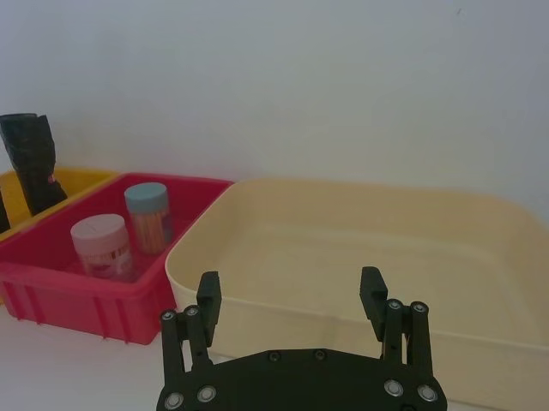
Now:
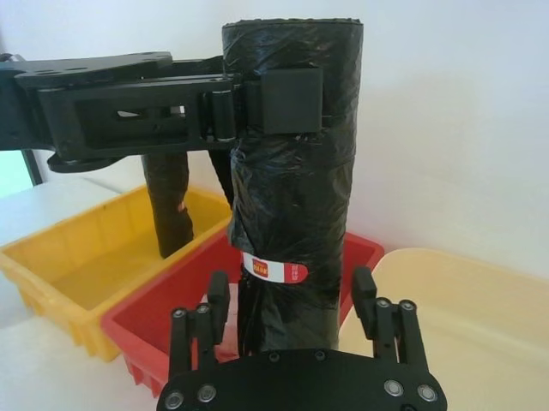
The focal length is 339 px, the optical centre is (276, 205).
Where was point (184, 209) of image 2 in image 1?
[55, 182]
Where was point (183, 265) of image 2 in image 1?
[56, 216]
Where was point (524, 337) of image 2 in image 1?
[345, 226]
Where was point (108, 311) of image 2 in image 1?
out of view
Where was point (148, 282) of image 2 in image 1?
[21, 232]
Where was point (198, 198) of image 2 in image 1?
[70, 174]
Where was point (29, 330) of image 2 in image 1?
out of view
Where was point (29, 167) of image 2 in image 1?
out of view
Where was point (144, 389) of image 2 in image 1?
[29, 324]
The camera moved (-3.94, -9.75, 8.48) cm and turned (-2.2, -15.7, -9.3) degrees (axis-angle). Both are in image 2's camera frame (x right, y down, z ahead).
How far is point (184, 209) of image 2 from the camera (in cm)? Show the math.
Same point in image 1: (55, 182)
Lens distortion: small
Without the rotation = (55, 182) rotated by (2.2, 15.7, 9.3) degrees = (175, 148)
Shift in y = 148 - 209 = -61 px
Pixels from centre = 148 - 205 = -57 px
Depth = (focal length · move down - pixels from centre · move ahead) / shift = (339 · (-9.75) - (-57) · 8.48) / (-61) = (-3305.25 - (-483.36)) / (-61) = -2821.89 / (-61) = 46.3 cm
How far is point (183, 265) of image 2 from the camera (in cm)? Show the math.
Same point in image 1: (56, 216)
Lens distortion: small
Without the rotation = (56, 216) rotated by (2.2, 15.7, 9.3) degrees = (172, 178)
Shift in y = 178 - 265 = -87 px
Pixels from centre = 178 - 205 = -27 px
Depth = (focal length · move down - pixels from centre · move ahead) / shift = (339 · (-9.75) - (-27) · 8.48) / (-87) = (-3305.25 - (-228.96)) / (-87) = -3076.29 / (-87) = 35.4 cm
